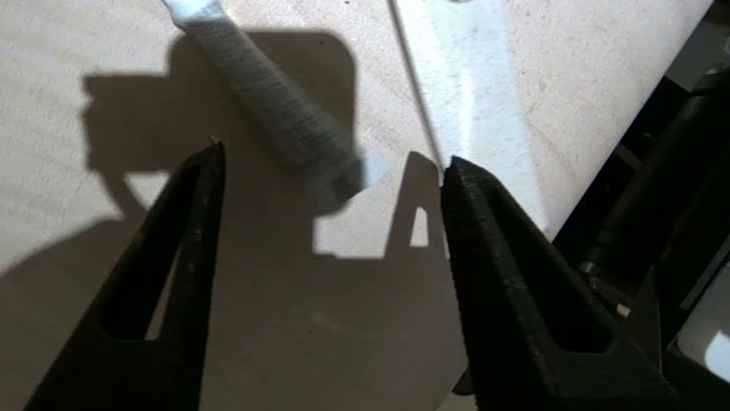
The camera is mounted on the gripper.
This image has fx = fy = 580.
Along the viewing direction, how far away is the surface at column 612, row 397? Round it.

0.08 metres

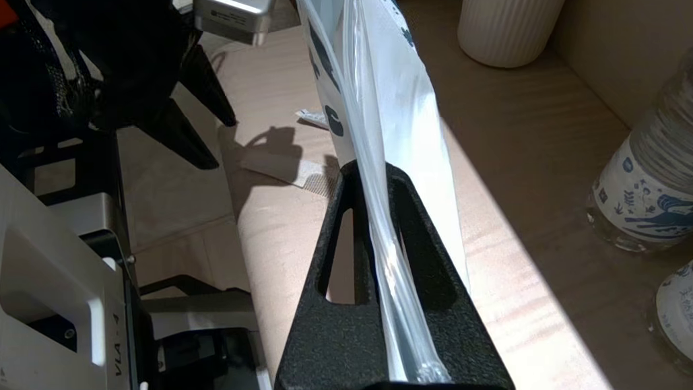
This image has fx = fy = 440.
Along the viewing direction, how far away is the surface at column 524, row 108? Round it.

0.41 metres

